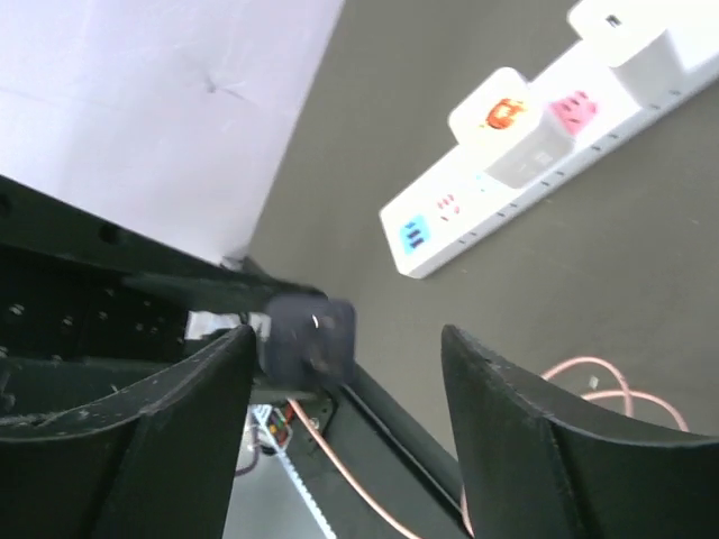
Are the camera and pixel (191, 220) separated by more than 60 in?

no

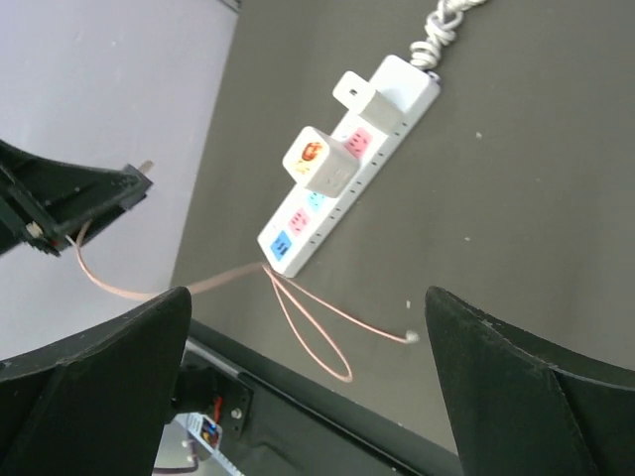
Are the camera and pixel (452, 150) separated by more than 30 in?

no

